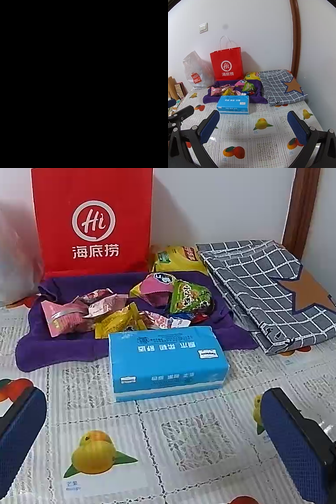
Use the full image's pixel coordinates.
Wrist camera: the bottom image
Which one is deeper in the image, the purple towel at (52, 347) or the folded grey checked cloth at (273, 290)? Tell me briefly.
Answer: Looks like the folded grey checked cloth.
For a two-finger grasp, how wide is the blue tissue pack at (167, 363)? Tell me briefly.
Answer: Roughly 9.6 cm.
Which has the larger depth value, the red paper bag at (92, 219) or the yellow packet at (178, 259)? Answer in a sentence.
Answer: The yellow packet is deeper.
